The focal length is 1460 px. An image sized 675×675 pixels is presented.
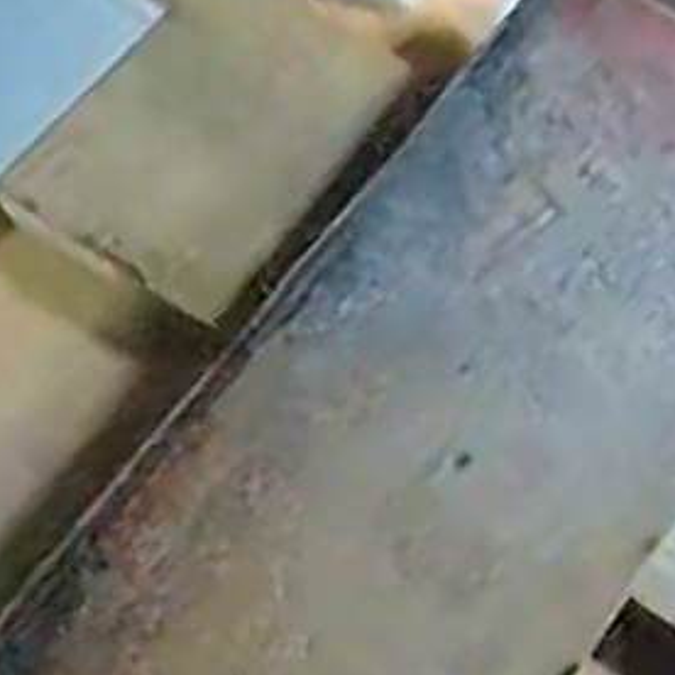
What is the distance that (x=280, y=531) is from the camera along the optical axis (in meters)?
0.537

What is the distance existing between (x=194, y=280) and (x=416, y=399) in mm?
114

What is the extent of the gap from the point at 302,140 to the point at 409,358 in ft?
0.453

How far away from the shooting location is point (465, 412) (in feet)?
1.833

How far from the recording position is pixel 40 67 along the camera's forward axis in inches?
25.00

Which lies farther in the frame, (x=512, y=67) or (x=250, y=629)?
(x=512, y=67)

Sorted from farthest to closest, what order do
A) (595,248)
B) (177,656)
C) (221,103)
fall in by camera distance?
1. (221,103)
2. (595,248)
3. (177,656)

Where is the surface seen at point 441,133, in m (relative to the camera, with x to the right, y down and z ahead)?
(0.043, -0.084, 0.607)

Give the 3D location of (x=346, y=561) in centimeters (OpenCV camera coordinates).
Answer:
(0.3, 8.2, 53.5)

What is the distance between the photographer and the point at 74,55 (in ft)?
2.100

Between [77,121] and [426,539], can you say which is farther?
[77,121]

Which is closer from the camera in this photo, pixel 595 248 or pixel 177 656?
pixel 177 656

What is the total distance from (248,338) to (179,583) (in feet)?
0.321

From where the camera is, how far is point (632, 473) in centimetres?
54.7

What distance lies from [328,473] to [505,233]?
123 millimetres

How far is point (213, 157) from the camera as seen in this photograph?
0.639m

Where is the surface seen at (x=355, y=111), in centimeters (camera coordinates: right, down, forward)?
(0.9, -10.3, 67.6)

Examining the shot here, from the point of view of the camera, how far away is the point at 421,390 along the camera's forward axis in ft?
1.838

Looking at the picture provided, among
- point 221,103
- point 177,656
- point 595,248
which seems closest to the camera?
point 177,656

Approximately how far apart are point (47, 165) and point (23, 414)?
10.5cm

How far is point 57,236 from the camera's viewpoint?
61.0 cm

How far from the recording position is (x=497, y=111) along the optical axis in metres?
0.609

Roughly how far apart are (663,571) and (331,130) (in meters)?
0.246
